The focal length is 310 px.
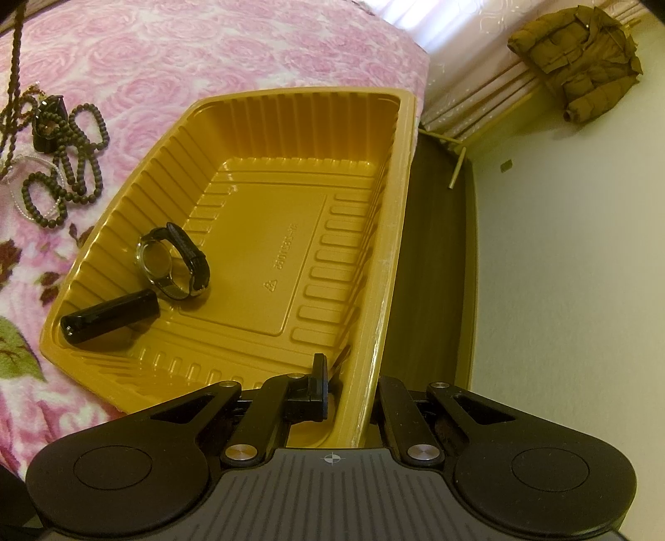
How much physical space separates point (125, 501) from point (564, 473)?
0.077m

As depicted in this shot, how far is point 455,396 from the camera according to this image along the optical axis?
7.6cm

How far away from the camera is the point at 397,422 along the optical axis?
0.068 metres

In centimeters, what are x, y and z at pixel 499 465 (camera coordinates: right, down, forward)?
(3.1, 3.3, 4.5)

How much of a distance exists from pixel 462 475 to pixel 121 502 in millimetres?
59

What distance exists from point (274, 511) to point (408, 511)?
0.82 inches

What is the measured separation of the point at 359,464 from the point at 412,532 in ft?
0.063

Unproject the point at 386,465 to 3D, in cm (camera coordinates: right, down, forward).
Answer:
(1.0, 3.4, 5.1)

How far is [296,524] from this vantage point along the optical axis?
36 mm

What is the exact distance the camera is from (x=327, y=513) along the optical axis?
39mm

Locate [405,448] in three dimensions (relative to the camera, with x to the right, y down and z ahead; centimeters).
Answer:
(1.5, 3.3, 5.6)

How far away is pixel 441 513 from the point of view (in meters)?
0.037

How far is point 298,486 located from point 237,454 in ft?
0.050

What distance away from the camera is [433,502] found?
40 mm

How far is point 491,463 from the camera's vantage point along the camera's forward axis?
46 millimetres

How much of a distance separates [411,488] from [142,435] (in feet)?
0.183

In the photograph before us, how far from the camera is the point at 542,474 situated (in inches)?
1.56

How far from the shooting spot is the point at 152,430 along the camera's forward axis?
5.6 centimetres
